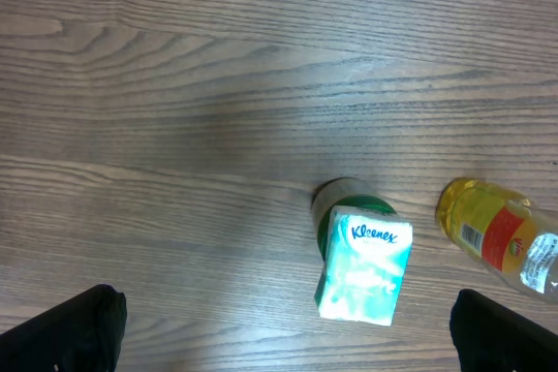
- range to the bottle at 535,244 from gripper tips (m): 0.196
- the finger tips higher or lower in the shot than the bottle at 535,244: lower
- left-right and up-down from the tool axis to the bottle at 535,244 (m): 0.160 right and 0.052 down
